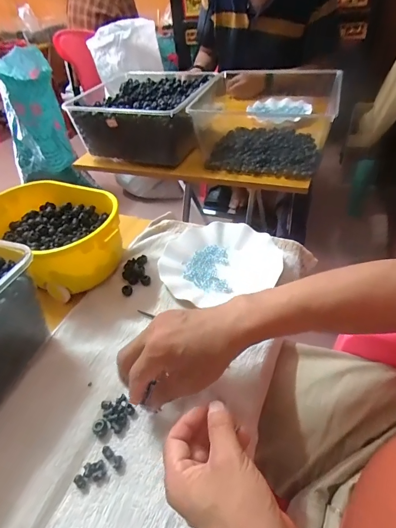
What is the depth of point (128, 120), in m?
0.82
